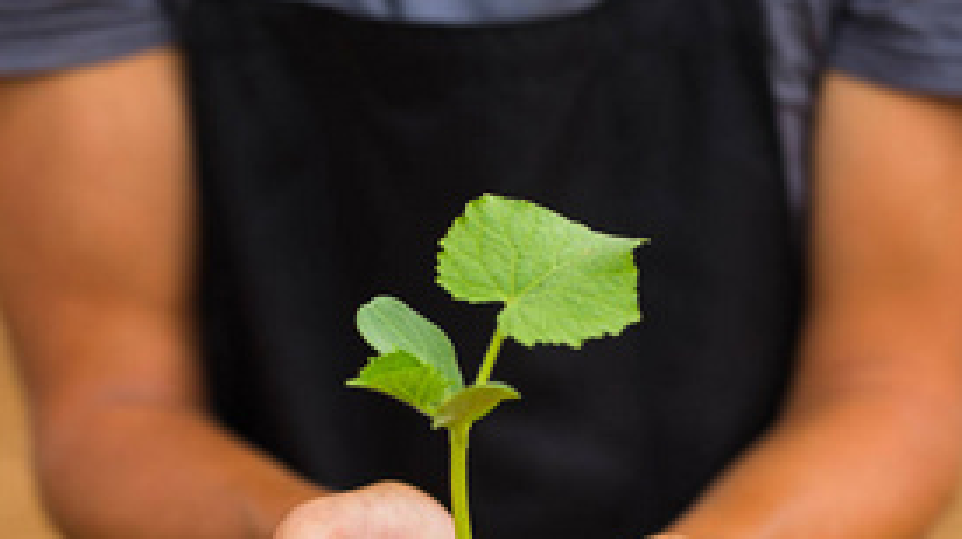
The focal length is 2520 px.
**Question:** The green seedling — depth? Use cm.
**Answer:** Maybe 81.8 centimetres.

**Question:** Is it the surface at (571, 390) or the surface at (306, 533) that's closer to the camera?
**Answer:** It's the surface at (306, 533).

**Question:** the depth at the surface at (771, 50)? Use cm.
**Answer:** I'd estimate 99.3 centimetres.

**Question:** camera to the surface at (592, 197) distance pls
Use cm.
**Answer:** The camera is 100.5 centimetres from the surface at (592, 197).

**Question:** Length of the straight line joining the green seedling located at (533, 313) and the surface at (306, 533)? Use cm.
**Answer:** ~10.3 centimetres

